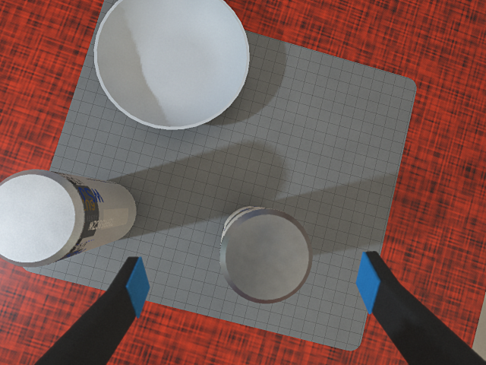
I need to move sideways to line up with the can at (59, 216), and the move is one hundred twenty-six millimetres to the left.
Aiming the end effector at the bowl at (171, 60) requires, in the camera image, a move up.
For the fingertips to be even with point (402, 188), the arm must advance one hundred ninety-six millimetres.
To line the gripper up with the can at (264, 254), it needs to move eleven millimetres to the right.
